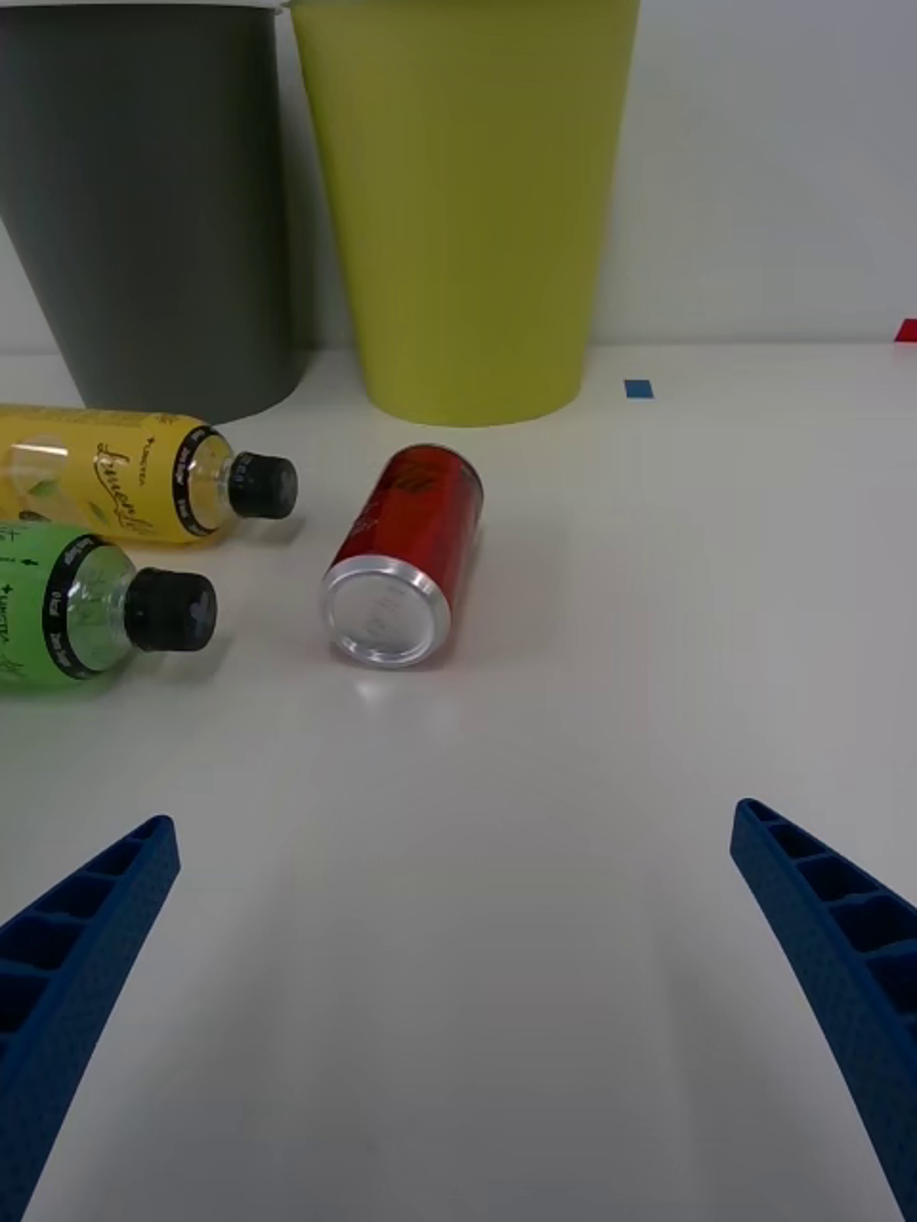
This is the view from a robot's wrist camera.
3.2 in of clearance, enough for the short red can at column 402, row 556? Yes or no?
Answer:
Yes
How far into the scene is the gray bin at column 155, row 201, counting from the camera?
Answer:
16.7 in
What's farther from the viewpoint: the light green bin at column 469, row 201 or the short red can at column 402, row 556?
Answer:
The light green bin
